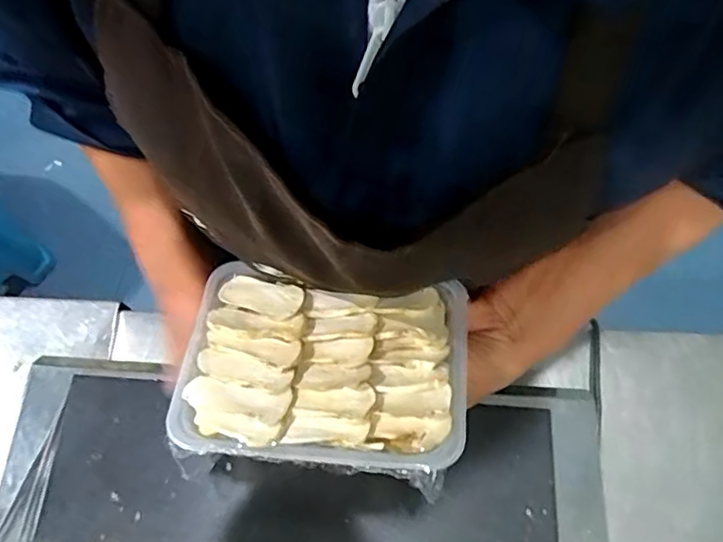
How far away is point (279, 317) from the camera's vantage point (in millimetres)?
355

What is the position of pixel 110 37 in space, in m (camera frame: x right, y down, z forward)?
(-0.103, -0.096, 0.240)

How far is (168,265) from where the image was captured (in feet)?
1.26

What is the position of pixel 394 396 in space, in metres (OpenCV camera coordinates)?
(0.019, 0.070, 0.326)

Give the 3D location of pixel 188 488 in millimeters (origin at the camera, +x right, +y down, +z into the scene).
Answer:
(-128, 162, 433)

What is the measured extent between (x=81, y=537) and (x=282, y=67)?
14.91 inches

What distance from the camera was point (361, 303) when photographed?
0.36 metres

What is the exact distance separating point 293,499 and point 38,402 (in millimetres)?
215

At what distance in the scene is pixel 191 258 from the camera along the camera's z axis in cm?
39.6

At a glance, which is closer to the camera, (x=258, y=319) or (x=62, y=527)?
(x=258, y=319)

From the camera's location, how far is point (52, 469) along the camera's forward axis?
43.7cm

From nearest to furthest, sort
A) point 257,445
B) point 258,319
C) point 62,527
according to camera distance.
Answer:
point 257,445, point 258,319, point 62,527

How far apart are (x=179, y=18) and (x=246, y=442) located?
0.21m

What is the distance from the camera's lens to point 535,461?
454 mm

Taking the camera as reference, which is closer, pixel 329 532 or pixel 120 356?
pixel 329 532

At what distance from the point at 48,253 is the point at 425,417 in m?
1.23

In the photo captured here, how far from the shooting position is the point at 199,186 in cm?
27.3

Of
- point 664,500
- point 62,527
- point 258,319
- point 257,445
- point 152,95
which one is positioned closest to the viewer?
point 152,95

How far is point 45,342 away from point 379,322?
1.182 feet

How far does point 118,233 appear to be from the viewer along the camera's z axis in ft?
4.92

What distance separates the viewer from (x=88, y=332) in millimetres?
546

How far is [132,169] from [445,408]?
0.820 ft
